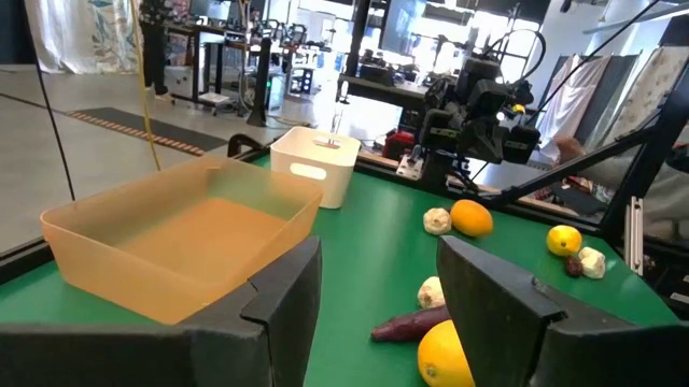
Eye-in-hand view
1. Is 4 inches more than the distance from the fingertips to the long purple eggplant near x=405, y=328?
No.
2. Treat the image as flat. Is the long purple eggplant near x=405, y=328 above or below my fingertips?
Below.
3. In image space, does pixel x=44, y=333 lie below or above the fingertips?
Below.
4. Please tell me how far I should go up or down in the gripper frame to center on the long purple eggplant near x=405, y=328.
Down 6.9 inches.
